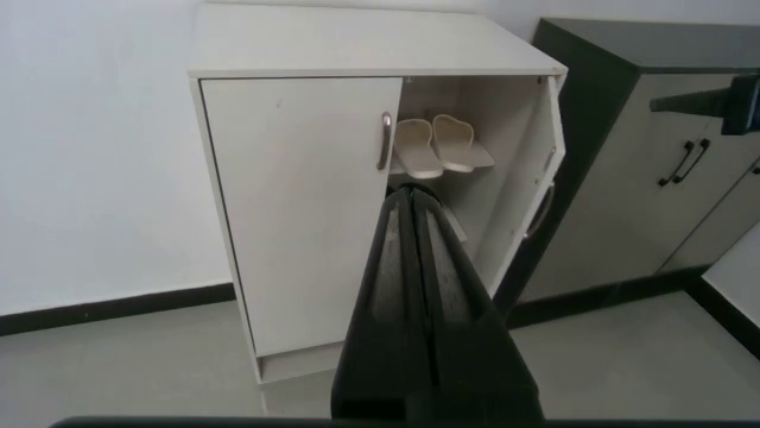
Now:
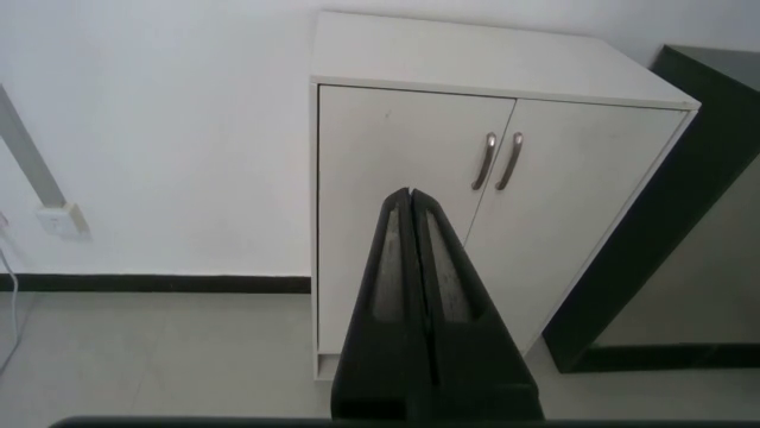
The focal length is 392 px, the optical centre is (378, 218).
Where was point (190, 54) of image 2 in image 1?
[59, 59]
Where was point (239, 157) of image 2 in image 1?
[139, 167]
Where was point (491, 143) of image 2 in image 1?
[387, 122]
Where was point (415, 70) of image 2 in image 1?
[300, 57]
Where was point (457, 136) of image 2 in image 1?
[353, 119]
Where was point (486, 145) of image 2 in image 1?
[382, 125]
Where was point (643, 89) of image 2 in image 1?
[517, 59]
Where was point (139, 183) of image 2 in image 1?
[24, 209]
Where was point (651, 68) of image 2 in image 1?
[532, 40]
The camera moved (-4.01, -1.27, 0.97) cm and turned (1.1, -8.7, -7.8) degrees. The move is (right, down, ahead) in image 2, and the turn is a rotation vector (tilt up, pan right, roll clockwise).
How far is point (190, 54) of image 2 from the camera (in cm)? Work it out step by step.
Same point in image 1: (59, 59)
Lens distortion: small
With the camera's turn undone = (59, 59) rotated by (-1.1, 8.7, 7.8) degrees = (170, 49)
Disparity in x = 170 - 190 = -20 px
Pixels from centre = 170 - 378 = -208 px
Depth = (focal length × move right - pixels from centre × move ahead) / disparity = (392 × (-4.01) - (-208) × 0.97) / (-20) = (-1571.92 - (-201.76)) / (-20) = -1370.16 / (-20) = 68.5 cm
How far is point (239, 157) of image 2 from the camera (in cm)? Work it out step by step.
Same point in image 1: (139, 167)
Lens distortion: small
With the camera's turn undone = (139, 167) rotated by (-1.1, 8.7, 7.8) degrees = (222, 152)
Disparity in x = 222 - 239 = -17 px
Pixels from centre = 222 - 378 = -156 px
Depth = (focal length × move right - pixels from centre × move ahead) / disparity = (392 × (-4.01) - (-156) × 0.97) / (-17) = (-1571.92 - (-151.32)) / (-17) = -1420.6 / (-17) = 83.6 cm
